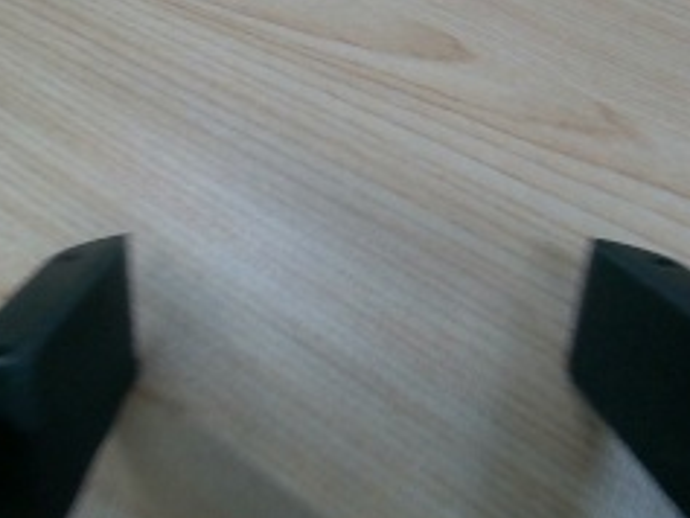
Prompt: ok so the point at (71, 33) and the point at (219, 499), which one is further away from the camera in this shot
Response: The point at (71, 33).

Prompt: ok so the point at (318, 327) and the point at (13, 318), which one is further away from the camera in this shot
Response: The point at (318, 327).

Prompt: ok so the point at (115, 432) and the point at (656, 94), which one is further away from the camera in this shot
Response: The point at (656, 94).

Prompt: If you measured straight from the point at (71, 33) to the point at (13, 318) with a ruler, what would you get?
Response: Roughly 9.4 centimetres.

Prompt: How far away does the point at (647, 100) sit from the point where this was shot?
Response: Roughly 13.8 centimetres.

Prompt: How far would I have to move to get from the point at (656, 94) to the point at (647, 100) in a straight line?
Response: Roughly 0.3 centimetres.

